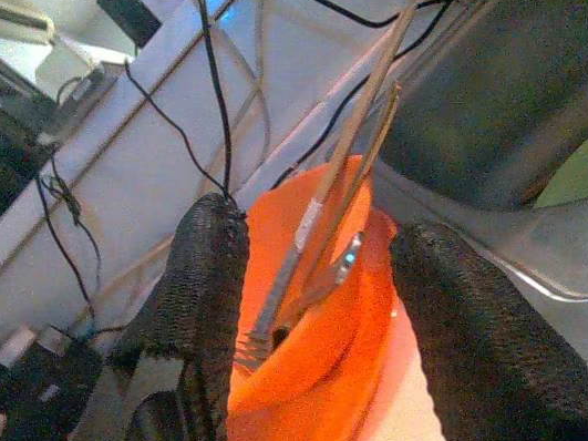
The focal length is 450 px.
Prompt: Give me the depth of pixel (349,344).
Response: around 24.4 cm

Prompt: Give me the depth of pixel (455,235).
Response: around 9.1 cm

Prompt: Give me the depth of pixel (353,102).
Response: around 56.2 cm

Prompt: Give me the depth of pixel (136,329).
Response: around 6.5 cm

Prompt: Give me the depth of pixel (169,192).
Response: around 57.1 cm

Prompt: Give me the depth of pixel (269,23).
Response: around 52.0 cm

